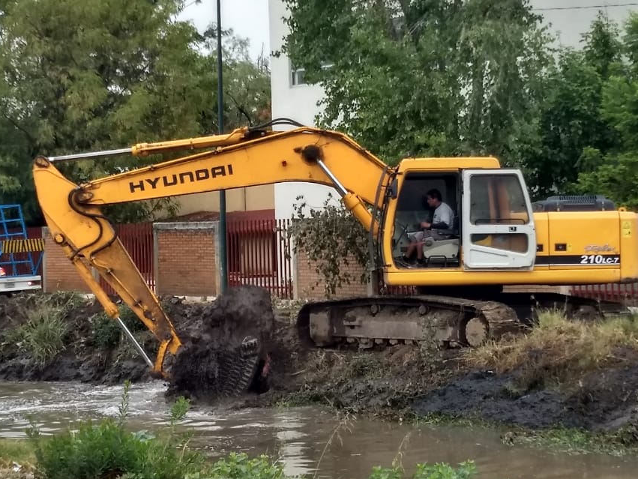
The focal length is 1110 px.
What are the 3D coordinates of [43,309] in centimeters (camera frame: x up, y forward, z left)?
(-147, 2330, 580)

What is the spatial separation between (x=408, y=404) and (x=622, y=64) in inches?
505

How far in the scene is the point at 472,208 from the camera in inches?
640

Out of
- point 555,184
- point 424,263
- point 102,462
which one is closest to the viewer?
point 102,462

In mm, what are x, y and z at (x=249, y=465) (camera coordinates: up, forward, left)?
(-1760, 8638, 543)

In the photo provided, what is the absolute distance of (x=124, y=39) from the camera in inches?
1382

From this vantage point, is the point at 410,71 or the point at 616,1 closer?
the point at 410,71

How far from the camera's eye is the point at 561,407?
13.3 metres

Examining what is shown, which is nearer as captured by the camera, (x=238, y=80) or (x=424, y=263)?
(x=424, y=263)

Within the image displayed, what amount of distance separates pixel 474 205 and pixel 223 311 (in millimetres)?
4217

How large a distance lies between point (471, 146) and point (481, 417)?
900 cm

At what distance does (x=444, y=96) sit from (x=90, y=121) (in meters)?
15.4

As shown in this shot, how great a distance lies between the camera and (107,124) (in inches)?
1323

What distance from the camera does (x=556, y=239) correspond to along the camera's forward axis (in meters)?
16.5

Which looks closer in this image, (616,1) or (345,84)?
(345,84)

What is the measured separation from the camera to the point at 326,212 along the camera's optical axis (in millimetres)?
22789

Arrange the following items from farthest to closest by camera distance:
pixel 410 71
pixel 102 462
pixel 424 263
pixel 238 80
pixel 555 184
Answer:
pixel 238 80 > pixel 555 184 > pixel 410 71 > pixel 424 263 > pixel 102 462

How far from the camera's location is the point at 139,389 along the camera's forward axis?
18851mm

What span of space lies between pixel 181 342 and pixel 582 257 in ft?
20.2

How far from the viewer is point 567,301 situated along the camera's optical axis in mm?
17422

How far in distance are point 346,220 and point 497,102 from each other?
3.72 metres

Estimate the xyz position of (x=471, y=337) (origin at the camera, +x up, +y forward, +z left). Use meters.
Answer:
(-1.39, 15.85, -2.17)

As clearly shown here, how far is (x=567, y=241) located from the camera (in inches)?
650
